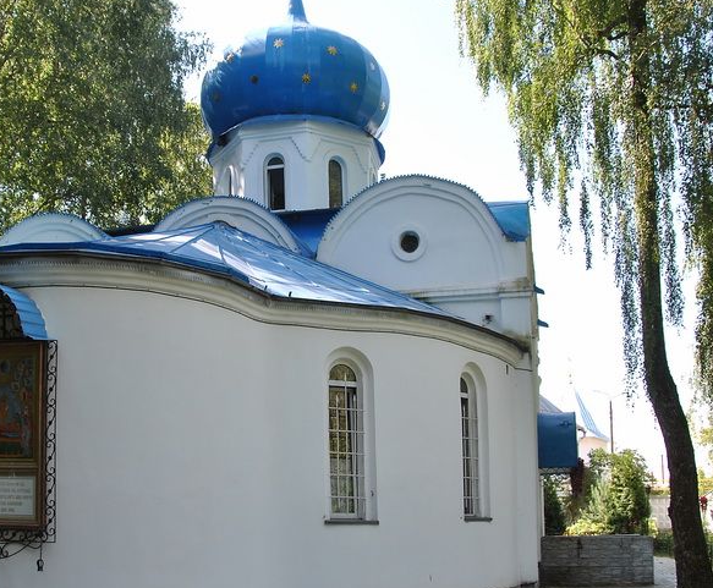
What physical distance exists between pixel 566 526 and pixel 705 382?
45.1 ft

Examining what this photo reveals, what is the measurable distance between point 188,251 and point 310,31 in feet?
32.2

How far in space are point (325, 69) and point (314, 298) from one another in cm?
945

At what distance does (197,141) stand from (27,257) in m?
16.8

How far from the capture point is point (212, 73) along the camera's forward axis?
70.6 ft

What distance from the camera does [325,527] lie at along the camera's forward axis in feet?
40.7

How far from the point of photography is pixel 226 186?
22.0 metres

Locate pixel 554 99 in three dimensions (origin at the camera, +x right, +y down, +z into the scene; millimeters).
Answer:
(2863, -2812, 15078)

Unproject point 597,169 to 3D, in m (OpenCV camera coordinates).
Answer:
(3.42, -1.77, 14.84)

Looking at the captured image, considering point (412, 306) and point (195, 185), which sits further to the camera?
point (195, 185)

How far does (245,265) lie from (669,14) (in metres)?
6.60

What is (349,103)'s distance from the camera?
21.3 metres

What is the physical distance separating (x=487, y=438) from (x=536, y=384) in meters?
2.66

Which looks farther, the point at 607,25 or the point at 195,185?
the point at 195,185

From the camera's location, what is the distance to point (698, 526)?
1458 centimetres

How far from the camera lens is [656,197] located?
14469 mm

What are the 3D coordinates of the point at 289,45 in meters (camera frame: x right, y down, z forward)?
(-1.36, -5.01, 20.97)

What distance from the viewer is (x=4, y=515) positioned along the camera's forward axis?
1043 cm

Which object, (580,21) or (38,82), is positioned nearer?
(580,21)

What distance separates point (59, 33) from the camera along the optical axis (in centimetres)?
2066

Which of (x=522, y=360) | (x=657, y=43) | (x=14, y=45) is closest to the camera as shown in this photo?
(x=657, y=43)

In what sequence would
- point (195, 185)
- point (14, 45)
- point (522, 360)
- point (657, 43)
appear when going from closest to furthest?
point (657, 43)
point (522, 360)
point (14, 45)
point (195, 185)

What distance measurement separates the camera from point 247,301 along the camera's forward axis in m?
11.9
